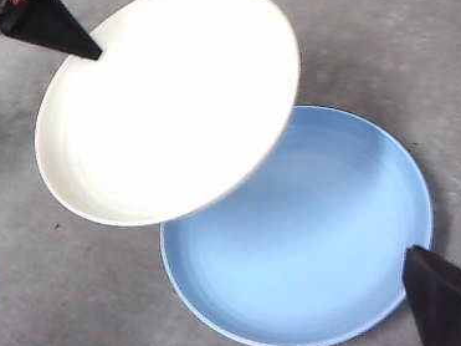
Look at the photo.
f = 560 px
Input: How far is it, along the gripper's heading, from the fingertips to the white plate seen at <169, 100>?
[A] 0.283m [B] 0.067m [C] 0.138m [D] 0.583m
Output: [A] 0.283m
Input: In this picture, the white plate seen at <169, 100> is left of the gripper or right?
[A] left [B] right
Output: [A] left
Input: Compute the distance along the gripper's forward axis from the finger tips to the blue plate seen at <312, 245>.
[A] 0.421m [B] 0.253m [C] 0.091m [D] 0.152m
Output: [B] 0.253m
Input: How far left or right should I steer the arm to line up with the blue plate seen at <312, 245>?
[A] right 0.085m [B] left 0.085m
Output: [A] right 0.085m
